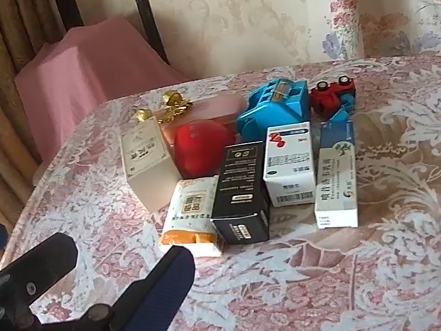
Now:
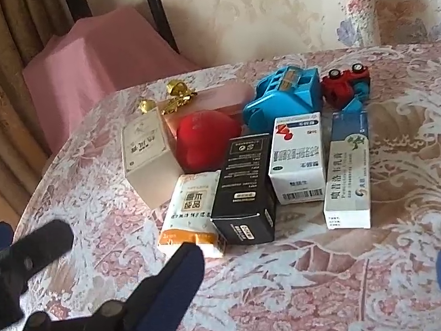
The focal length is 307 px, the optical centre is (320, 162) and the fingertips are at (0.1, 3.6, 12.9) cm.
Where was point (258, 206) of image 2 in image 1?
[255, 207]
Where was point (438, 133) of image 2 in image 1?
[419, 140]
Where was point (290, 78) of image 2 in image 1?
[282, 90]
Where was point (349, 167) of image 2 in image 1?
[337, 171]
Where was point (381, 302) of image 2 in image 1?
[369, 293]
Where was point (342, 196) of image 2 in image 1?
[331, 197]
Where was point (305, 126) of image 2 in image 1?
[296, 134]
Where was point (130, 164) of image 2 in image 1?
[131, 169]
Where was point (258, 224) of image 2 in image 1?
[255, 224]
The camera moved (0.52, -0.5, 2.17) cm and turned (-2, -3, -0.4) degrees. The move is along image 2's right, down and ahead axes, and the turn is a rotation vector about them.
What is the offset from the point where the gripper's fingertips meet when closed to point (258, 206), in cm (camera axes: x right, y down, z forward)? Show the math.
Same point in image 1: (255, 207)
Lens distortion: too large to triangulate
Depth ≈ 20.6 cm
Right of the camera ≈ -4.3 cm
Down from the camera ≈ 3.1 cm
Offset = (right, down, depth) − fingertips = (-4.3, 3.1, 20.6) − (0.1, 3.6, 12.9) = (-4.4, -0.5, 7.7) cm
Is that point where the fingertips would close? no
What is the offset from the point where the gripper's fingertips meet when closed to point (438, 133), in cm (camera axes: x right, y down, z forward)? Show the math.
Same point in image 1: (419, 140)
Lens distortion: small
Without the rotation = (419, 140) rotated by (2, 3, 0.4) degrees = (438, 129)
Parallax in y = 129 − 133 = -4 px, too small to triangulate
Depth ≈ 28.1 cm
Right of the camera ≈ 11.4 cm
Down from the camera ≈ -2.7 cm
Offset = (right, down, depth) − fingertips = (11.4, -2.7, 28.1) − (0.1, 3.6, 12.9) = (11.3, -6.3, 15.2) cm
Is that point where the fingertips would close? no
